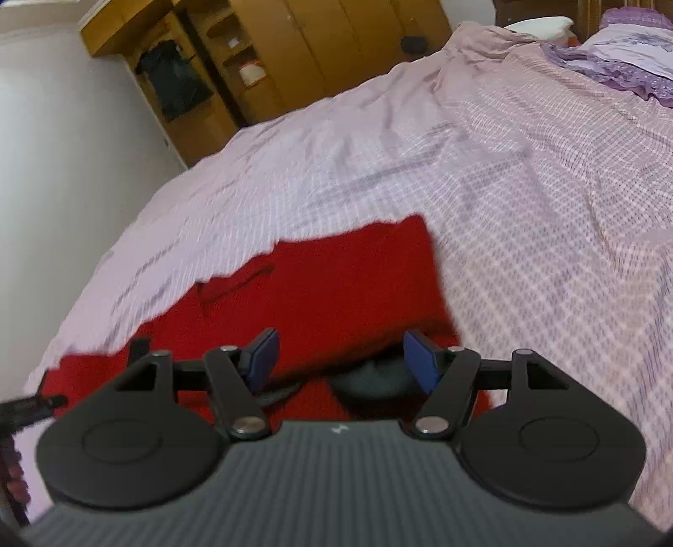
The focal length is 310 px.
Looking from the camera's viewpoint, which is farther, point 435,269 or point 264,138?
point 264,138

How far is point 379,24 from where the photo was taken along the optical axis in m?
2.037

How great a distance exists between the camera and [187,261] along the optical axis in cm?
50.1

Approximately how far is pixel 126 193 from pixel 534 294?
2955 mm

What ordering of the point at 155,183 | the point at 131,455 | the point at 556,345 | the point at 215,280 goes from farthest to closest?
the point at 155,183 > the point at 215,280 > the point at 556,345 > the point at 131,455

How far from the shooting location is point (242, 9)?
187.1 cm

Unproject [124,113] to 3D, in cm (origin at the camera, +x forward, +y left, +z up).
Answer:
(233.1, 220.4, 152.7)

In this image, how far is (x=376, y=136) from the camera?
0.547 meters

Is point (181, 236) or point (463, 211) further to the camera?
point (181, 236)

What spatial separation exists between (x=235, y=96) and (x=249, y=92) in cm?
36.9

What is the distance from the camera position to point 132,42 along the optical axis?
2169 millimetres

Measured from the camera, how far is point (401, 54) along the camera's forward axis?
7.229 ft

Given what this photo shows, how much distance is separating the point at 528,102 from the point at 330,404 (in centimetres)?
53.9

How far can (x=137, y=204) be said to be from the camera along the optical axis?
2352mm

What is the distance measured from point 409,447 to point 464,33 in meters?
1.368

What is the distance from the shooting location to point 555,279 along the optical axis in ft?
0.647

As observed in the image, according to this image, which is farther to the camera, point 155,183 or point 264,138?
point 155,183

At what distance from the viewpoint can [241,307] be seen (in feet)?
1.123

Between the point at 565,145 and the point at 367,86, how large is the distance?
103.5cm

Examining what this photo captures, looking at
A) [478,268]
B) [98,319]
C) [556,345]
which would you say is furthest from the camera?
[98,319]

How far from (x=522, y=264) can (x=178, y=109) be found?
10.564ft

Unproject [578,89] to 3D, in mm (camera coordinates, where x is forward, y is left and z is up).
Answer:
(370, -416, 309)

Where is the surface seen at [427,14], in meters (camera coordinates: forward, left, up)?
(1.977, -0.722, 2.139)
